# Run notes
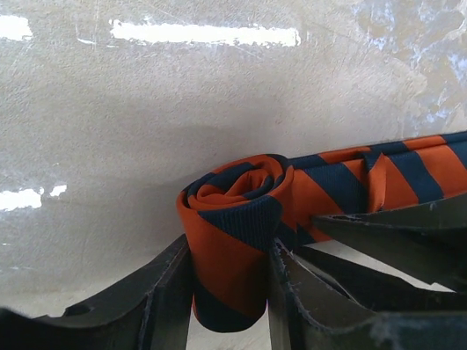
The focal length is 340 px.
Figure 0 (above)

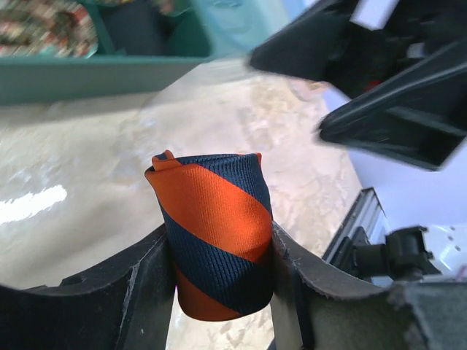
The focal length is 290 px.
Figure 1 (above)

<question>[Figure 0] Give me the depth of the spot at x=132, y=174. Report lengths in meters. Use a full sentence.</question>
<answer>The estimated depth of the spot at x=132, y=174 from the camera is 0.16 m.</answer>
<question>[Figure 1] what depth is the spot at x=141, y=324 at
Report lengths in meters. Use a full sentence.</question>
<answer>From the lens, the spot at x=141, y=324 is about 0.08 m away.</answer>
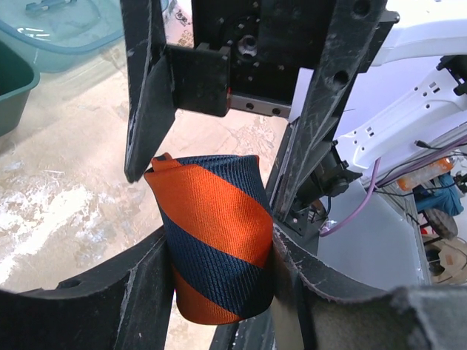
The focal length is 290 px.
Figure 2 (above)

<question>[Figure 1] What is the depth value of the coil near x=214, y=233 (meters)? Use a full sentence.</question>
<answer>The coil near x=214, y=233 lies at roughly 0.11 m from the camera.</answer>
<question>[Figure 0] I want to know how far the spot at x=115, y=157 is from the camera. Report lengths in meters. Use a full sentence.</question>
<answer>Looking through the camera, the spot at x=115, y=157 is about 0.16 m away.</answer>
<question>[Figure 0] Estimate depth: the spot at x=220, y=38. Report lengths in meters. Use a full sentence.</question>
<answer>The spot at x=220, y=38 has a depth from the camera of 0.16 m.</answer>
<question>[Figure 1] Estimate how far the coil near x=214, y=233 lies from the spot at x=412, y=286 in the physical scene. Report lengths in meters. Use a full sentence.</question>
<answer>Measured point to point, the spot at x=412, y=286 and the coil near x=214, y=233 are 0.08 m apart.</answer>
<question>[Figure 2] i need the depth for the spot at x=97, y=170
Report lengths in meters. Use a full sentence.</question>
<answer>Seen from the camera, the spot at x=97, y=170 lies at a depth of 0.38 m.</answer>
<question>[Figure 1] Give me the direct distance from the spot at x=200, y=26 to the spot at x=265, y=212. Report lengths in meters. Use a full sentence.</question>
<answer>The distance of the spot at x=200, y=26 from the spot at x=265, y=212 is about 0.26 m.</answer>
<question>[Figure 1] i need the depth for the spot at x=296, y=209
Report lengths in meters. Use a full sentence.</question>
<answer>In camera coordinates, the spot at x=296, y=209 has a depth of 0.49 m.</answer>
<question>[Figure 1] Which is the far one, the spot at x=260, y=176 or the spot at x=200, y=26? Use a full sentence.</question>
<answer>Given the spot at x=260, y=176 and the spot at x=200, y=26, the farther one from the lens is the spot at x=200, y=26.</answer>
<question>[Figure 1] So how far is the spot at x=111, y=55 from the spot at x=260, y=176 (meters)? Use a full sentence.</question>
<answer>The spot at x=111, y=55 and the spot at x=260, y=176 are 0.18 m apart.</answer>
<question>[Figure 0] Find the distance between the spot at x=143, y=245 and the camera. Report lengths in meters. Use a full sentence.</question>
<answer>Judging by eye, the spot at x=143, y=245 is 0.17 m from the camera.</answer>
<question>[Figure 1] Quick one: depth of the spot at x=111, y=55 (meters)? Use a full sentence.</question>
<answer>The picture puts the spot at x=111, y=55 at a depth of 0.23 m.</answer>
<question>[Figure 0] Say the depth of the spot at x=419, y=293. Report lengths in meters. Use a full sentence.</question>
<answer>From where the picture was taken, the spot at x=419, y=293 is about 0.11 m away.</answer>
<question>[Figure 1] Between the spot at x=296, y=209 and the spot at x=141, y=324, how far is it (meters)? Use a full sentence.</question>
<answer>The actual distance between the spot at x=141, y=324 and the spot at x=296, y=209 is close to 0.43 m.</answer>
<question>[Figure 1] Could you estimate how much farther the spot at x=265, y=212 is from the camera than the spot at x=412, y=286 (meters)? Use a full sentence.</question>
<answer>The depth gap between the spot at x=412, y=286 and the farther spot at x=265, y=212 is 0.08 m.</answer>
